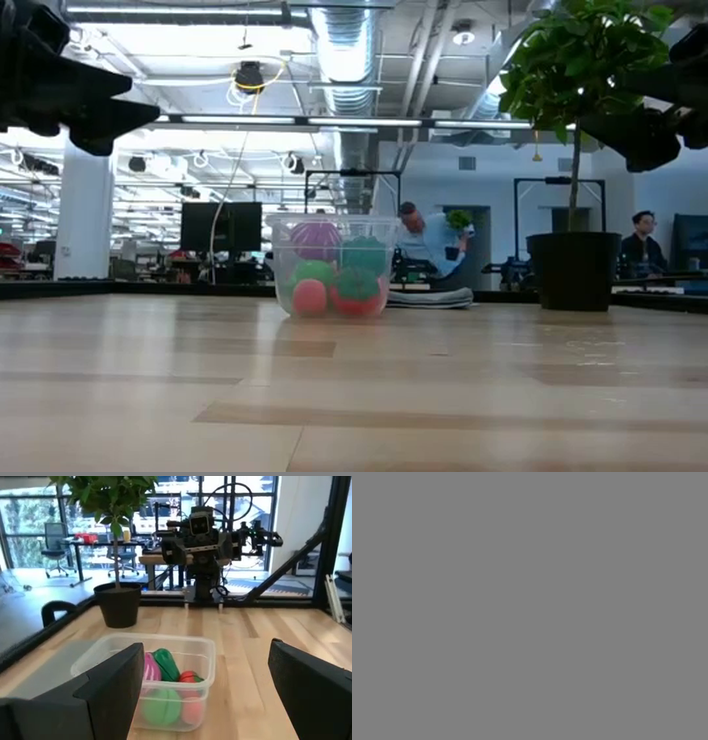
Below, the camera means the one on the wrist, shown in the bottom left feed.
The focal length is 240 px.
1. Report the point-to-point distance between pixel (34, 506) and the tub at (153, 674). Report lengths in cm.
503
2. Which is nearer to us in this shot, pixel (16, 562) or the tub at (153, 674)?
tub at (153, 674)
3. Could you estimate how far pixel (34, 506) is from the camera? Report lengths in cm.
424
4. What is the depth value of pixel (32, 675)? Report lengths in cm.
40
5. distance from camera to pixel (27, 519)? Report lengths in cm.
430
